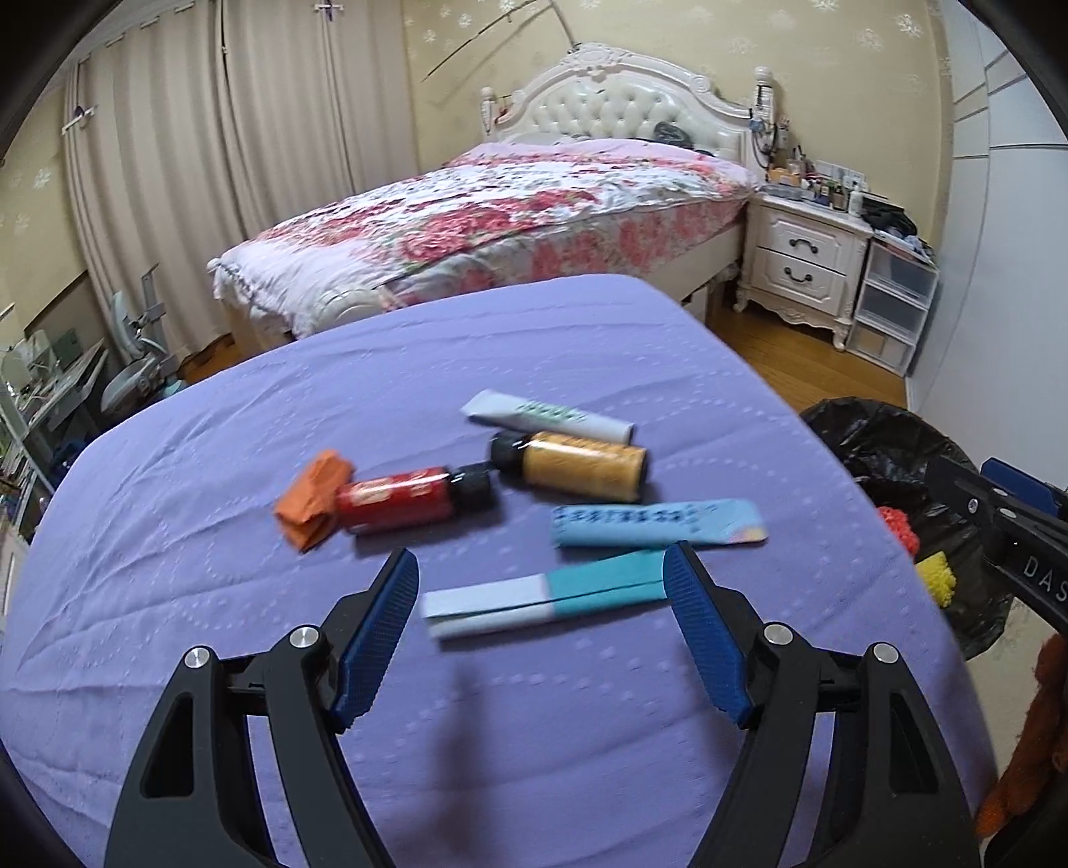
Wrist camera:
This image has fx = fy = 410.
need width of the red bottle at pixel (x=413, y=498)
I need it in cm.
Maybe 2.3 cm.

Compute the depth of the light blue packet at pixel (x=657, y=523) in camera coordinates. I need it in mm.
155 mm.

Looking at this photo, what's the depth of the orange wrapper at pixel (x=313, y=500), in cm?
The orange wrapper at pixel (x=313, y=500) sits about 17.5 cm away.

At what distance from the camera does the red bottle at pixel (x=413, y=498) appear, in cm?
16.4 cm or so.

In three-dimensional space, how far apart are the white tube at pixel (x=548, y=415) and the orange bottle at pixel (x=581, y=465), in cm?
Around 4.3 cm.

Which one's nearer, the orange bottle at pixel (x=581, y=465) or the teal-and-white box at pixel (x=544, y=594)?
The nearer one is the teal-and-white box.

